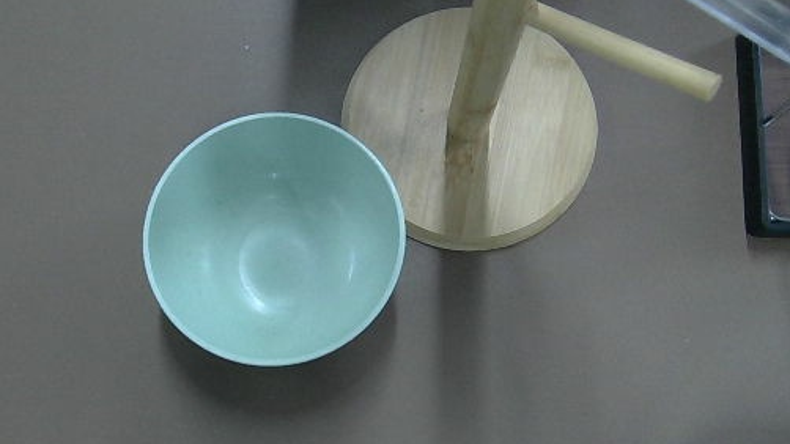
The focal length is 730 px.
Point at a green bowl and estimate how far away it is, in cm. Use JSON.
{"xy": [274, 232], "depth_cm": 41.9}
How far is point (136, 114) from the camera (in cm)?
44.8
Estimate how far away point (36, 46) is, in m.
0.459
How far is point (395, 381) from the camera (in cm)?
41.0
